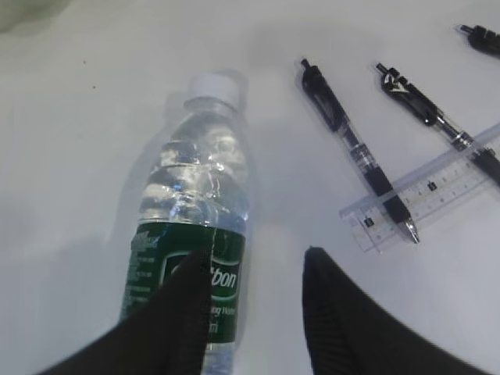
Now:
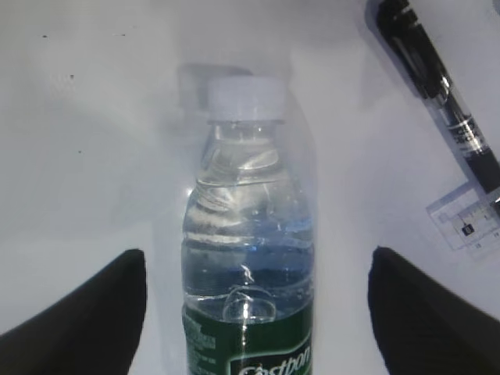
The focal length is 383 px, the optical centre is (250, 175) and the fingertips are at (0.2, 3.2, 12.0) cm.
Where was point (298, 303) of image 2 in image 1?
[235, 224]
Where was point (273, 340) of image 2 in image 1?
[206, 242]
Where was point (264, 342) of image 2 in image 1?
[199, 242]
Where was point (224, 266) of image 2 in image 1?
[178, 179]
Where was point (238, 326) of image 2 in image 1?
[180, 225]
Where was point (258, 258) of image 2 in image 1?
[206, 177]
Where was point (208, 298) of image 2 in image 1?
[159, 206]
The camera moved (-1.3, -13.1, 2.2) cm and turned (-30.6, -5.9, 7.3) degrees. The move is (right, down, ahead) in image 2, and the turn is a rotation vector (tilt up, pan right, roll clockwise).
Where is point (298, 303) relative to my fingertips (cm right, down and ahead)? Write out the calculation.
In image 1: (235, 224)
Lens distortion: small
With the camera's turn undone = (235, 224) rotated by (30.6, 5.9, -7.3) degrees = (269, 9)
Shift in y = 9 - 303 = -294 px
Pixels from centre = 9 - 175 = -166 px
Depth = (focal length × move down - pixels from centre × move ahead) / shift = (383 × (-13.1) - (-166) × 2.2) / (-294) = (-5017.3 - (-365.2)) / (-294) = -4652.1 / (-294) = 15.8 cm
Right of the camera = (x - centre x) × depth / focal length = (298 - 250) × 15.8 / 383 = 2.0 cm
Down from the camera = (y - centre y) × depth / focal length = (303 - 175) × 15.8 / 383 = 5.3 cm
From the fingertips = (right, down, depth) - fingertips = (2.0, 5.3, 15.8) - (0.2, 3.2, 12.0) = (1.8, 2.1, 3.8) cm
Between the fingers? no
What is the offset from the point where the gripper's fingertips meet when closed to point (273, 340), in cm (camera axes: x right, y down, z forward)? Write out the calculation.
In image 1: (206, 242)
Lens distortion: small
With the camera's turn undone = (206, 242) rotated by (30.6, 5.9, -7.3) degrees = (241, 34)
Shift in y = 34 - 340 = -306 px
Pixels from centre = 34 - 175 = -141 px
Depth = (focal length × move down - pixels from centre × move ahead) / shift = (383 × (-13.1) - (-141) × 2.2) / (-306) = (-5017.3 - (-310.2)) / (-306) = -4707.1 / (-306) = 15.4 cm
Right of the camera = (x - centre x) × depth / focal length = (273 - 250) × 15.4 / 383 = 0.9 cm
Down from the camera = (y - centre y) × depth / focal length = (340 - 175) × 15.4 / 383 = 6.6 cm
From the fingertips = (right, down, depth) - fingertips = (0.9, 6.6, 15.4) - (0.2, 3.2, 12.0) = (0.7, 3.4, 3.4) cm
Between the fingers? no
